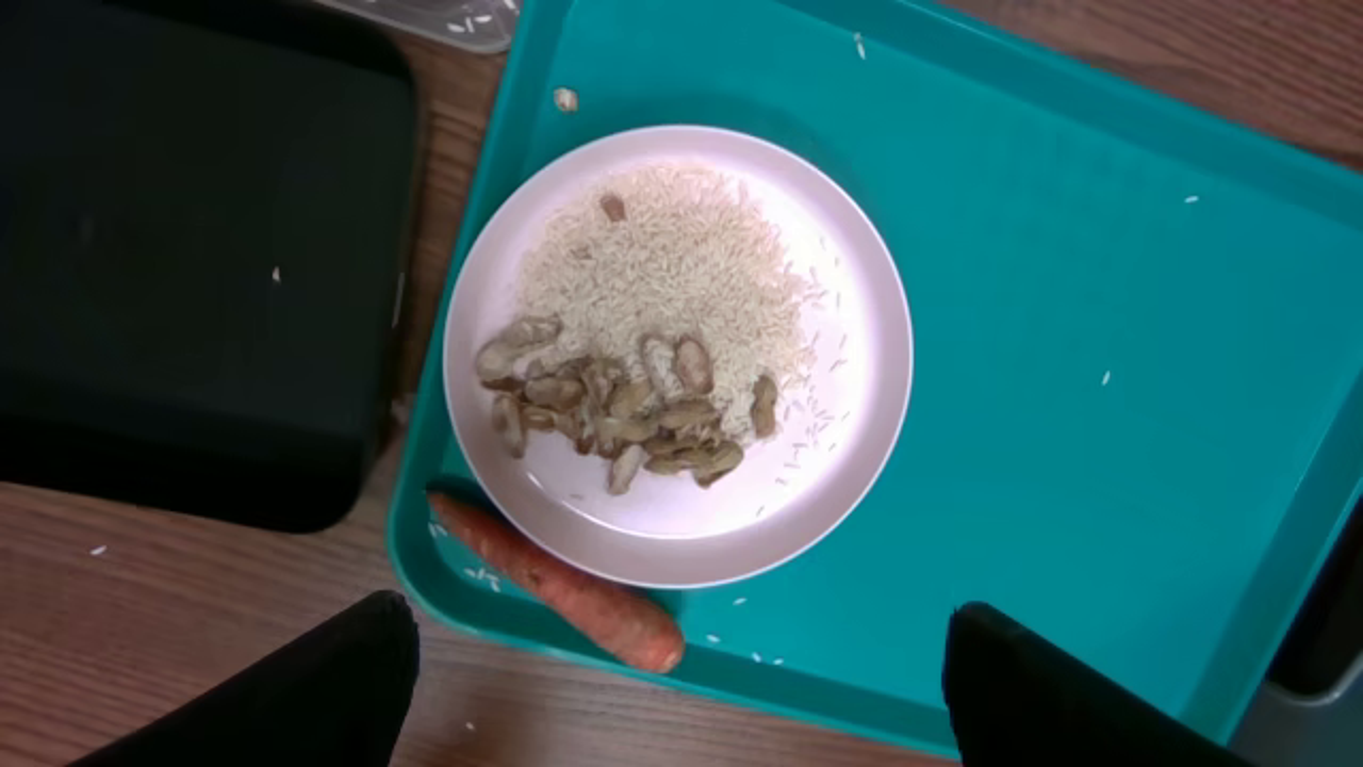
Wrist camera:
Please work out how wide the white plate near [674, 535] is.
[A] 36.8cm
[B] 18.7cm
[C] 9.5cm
B

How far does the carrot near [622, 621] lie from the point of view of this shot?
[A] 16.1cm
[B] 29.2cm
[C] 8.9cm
B

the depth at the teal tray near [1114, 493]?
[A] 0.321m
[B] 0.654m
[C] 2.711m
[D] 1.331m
A

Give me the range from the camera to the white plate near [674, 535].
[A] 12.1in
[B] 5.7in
A

